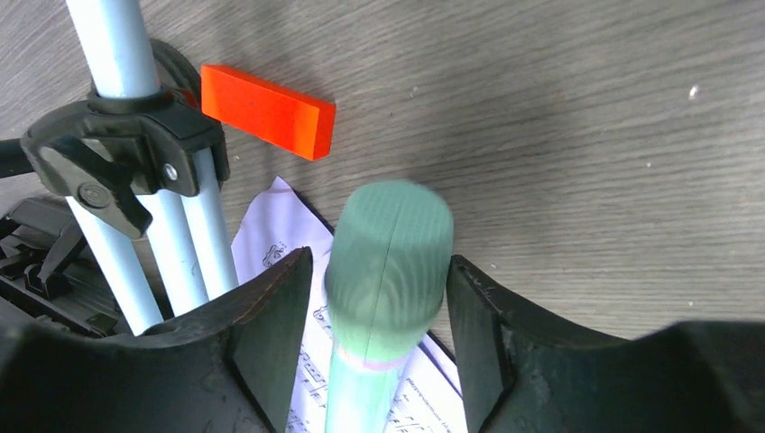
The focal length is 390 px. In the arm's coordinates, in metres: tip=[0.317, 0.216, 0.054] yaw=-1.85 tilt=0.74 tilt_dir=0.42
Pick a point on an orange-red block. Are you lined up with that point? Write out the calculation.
Orange-red block: at (268, 110)
Where the gripper would land if lowered straight down: (376, 261)
Offset right in the picture ~ -0.072 m
Offset up in the picture ~ 0.052 m
Picture right, in the arm's axes = (cos(yaw), sin(yaw)) = (cos(-1.85), sin(-1.85)) = (-0.276, -0.961)
Picture up, in the arm's axes = (-sin(yaw), cos(yaw)) = (0.961, -0.276)
Move = offset right * picture right + offset up * picture up = -0.072 * (-0.276, -0.961) + 0.052 * (0.961, -0.276) = (0.070, 0.055) m
Goal = tip + move = (0.317, 0.216) + (0.070, 0.055) = (0.387, 0.271) m
Distance to move = sqrt(0.070**2 + 0.055**2) = 0.089 m
Lined up (within 0.02 m)? 0.089 >= 0.02, so no
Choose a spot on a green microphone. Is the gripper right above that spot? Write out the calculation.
Green microphone: at (388, 262)
Where the gripper would land if lowered straight down: (376, 261)
Offset right in the picture ~ 0.015 m
Offset up in the picture ~ 0.010 m
Picture right, in the arm's axes = (cos(yaw), sin(yaw)) = (cos(-1.85), sin(-1.85)) = (-0.276, -0.961)
Picture up, in the arm's axes = (-sin(yaw), cos(yaw)) = (0.961, -0.276)
Move = offset right * picture right + offset up * picture up = 0.015 * (-0.276, -0.961) + 0.010 * (0.961, -0.276) = (0.005, -0.017) m
Goal = tip + move = (0.317, 0.216) + (0.005, -0.017) = (0.322, 0.199) m
Distance to move = sqrt(0.005**2 + (-0.017)**2) = 0.018 m
Lined up (within 0.02 m)? 0.018 < 0.02, so yes
